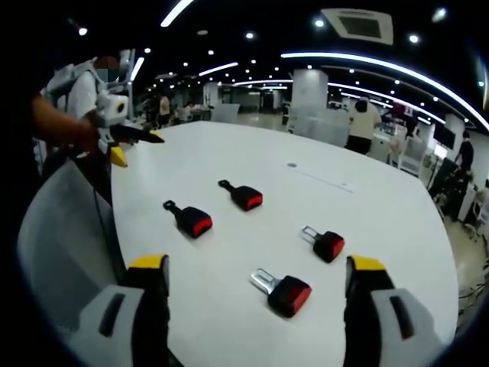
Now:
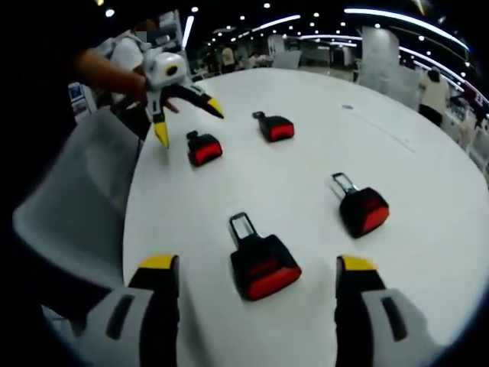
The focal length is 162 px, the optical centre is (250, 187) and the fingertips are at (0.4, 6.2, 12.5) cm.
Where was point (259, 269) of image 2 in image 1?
[291, 295]
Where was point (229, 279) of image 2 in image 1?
[268, 311]
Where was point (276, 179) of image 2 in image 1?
[263, 239]
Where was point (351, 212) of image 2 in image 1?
[322, 248]
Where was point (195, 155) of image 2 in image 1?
[192, 229]
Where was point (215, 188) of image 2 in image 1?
[219, 255]
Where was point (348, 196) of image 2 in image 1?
[316, 240]
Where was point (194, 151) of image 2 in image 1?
[190, 225]
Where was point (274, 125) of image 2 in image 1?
[248, 196]
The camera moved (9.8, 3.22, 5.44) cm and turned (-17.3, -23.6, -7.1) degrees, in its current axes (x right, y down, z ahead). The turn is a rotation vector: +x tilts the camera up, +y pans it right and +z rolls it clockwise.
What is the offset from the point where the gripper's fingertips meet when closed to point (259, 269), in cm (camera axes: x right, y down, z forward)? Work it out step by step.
Match in image 1: (291, 295)
Lens distortion: large, but it mostly cancels out here
Without the rotation = (291, 295) rotated by (17.3, 23.6, 7.1) degrees = (349, 255)
Disparity in x = 349 - 259 = 90 px
Pixels from centre = 349 - 250 = 99 px
Depth = (focal length × move right - pixels from centre × move ahead) / disparity = (162 × 9.8 - 99 × 5.44) / 90 = (1587.6 - 538.56) / 90 = 1049.04 / 90 = 11.7 cm
Right of the camera ≈ 0.7 cm
Down from the camera ≈ 6.5 cm
Offset = (right, down, depth) - fingertips = (0.7, 6.5, 11.7) - (0.4, 6.2, 12.5) = (0.3, 0.3, -0.8) cm
Would closing now pinch that exact spot? yes
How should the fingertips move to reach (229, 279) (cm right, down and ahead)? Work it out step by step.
Match in image 1: (268, 311)
Lens distortion: large, but it mostly cancels out here
Without the rotation = (268, 311) rotated by (17.3, 23.6, 7.1) degrees = (321, 260)
Disparity in x = 321 - 229 = 92 px
Pixels from centre = 321 - 250 = 71 px
Depth = (focal length × move right - pixels from centre × move ahead) / disparity = (162 × 9.8 - 71 × 5.44) / 92 = (1587.6 - 386.24) / 92 = 1201.36 / 92 = 13.1 cm
Right of the camera ≈ -1.9 cm
Down from the camera ≈ 8.5 cm
Offset = (right, down, depth) - fingertips = (-1.9, 8.5, 13.1) - (0.4, 6.2, 12.5) = (-2.3, 2.3, 0.6) cm
Would closing now pinch that exact spot? no
